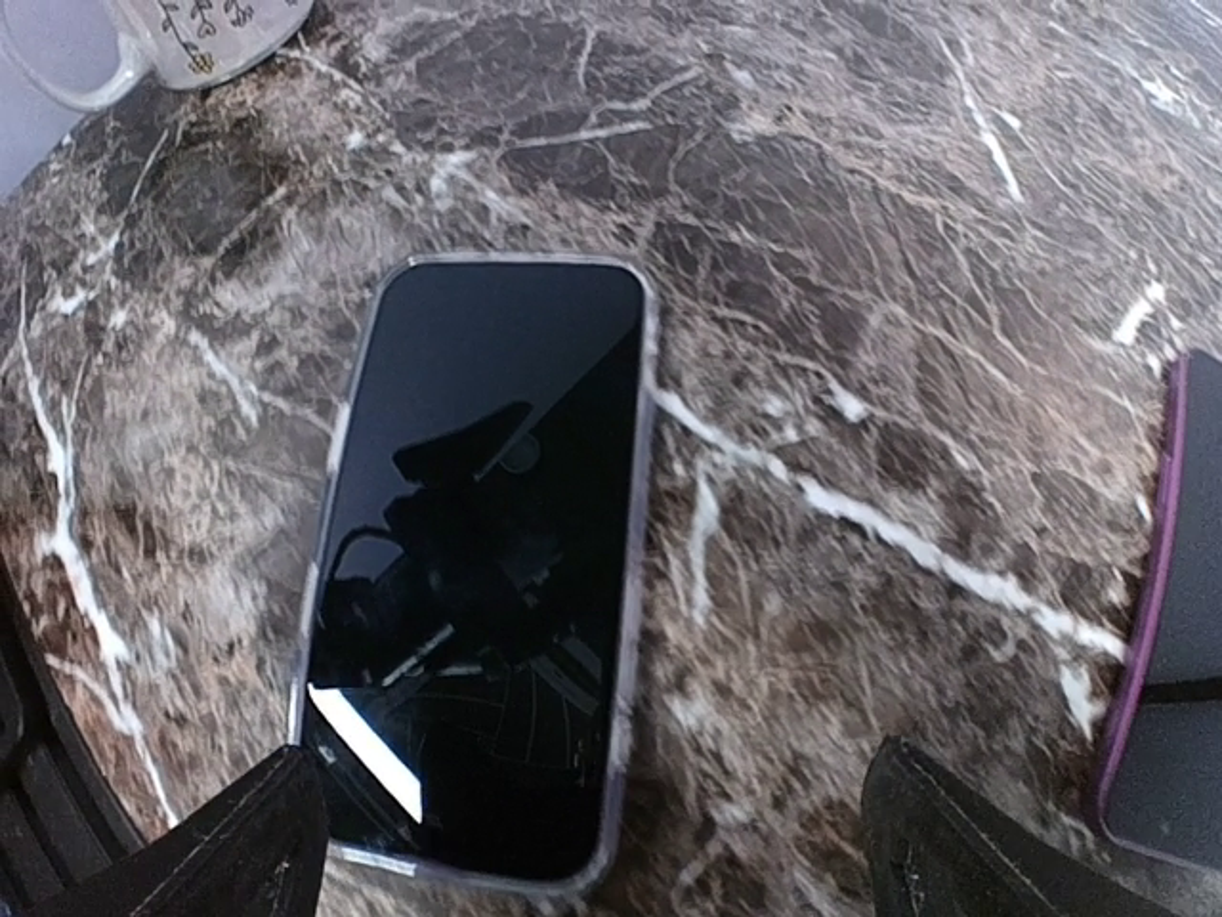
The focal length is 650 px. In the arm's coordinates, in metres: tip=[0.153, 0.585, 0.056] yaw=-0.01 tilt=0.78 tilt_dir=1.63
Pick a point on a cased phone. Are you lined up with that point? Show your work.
Cased phone: pixel (478, 575)
Where the gripper would land if lowered vertically: (607, 766)
Offset right in the image ≈ -0.027 m
Offset up in the image ≈ 0.040 m
Image right, in the arm's axes = (cos(yaw), sin(yaw)) = (cos(-0.01), sin(-0.01)) = (1.000, -0.010)
Image up, in the arm's axes = (-sin(yaw), cos(yaw)) = (0.010, 1.000)
Move = offset right × image right + offset up × image up = -0.027 × (1.000, -0.010) + 0.040 × (0.010, 1.000) = (-0.027, 0.040) m
Goal = tip + move = (0.153, 0.585) + (-0.027, 0.040) = (0.126, 0.625) m
Distance to move = √((-0.027)² + 0.040²) = 0.048 m
Lined up (within 0.02 m)? 0.048 ≥ 0.02, so no
